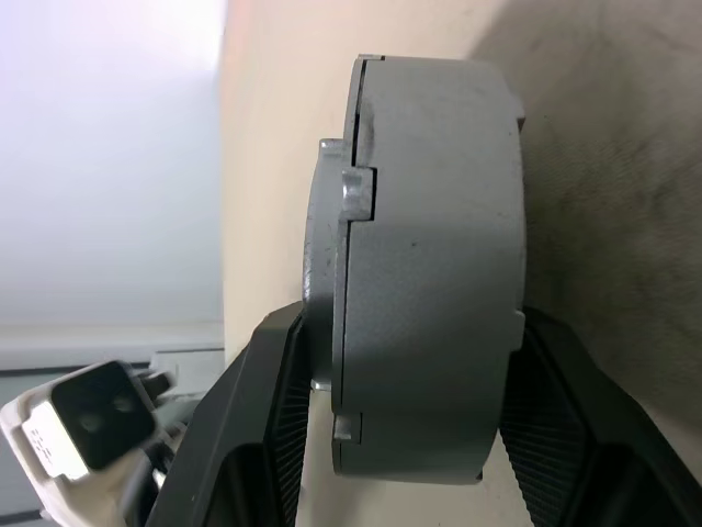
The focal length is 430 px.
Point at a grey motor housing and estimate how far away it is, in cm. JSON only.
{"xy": [415, 247], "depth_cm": 6.6}
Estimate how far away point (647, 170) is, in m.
0.078
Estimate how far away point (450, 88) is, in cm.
7.7
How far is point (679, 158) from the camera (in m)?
0.073
